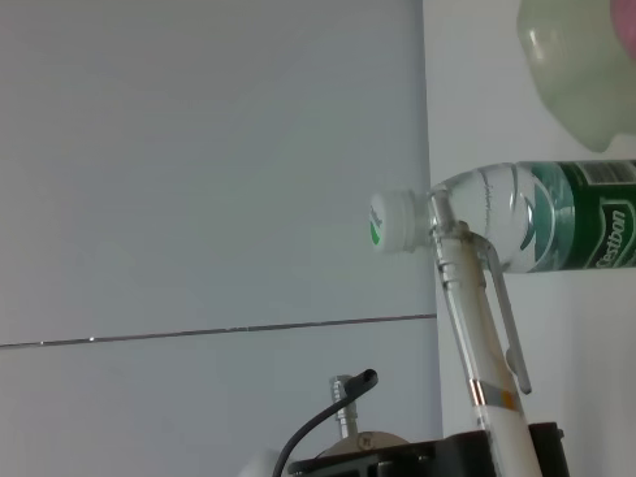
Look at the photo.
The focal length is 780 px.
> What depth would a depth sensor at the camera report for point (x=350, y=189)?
880 millimeters
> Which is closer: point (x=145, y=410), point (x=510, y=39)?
point (x=510, y=39)
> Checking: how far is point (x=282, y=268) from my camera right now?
862 millimeters
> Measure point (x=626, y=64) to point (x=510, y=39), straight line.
216 millimeters
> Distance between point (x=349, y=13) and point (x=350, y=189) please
197 millimeters
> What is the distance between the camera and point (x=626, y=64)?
456 millimeters
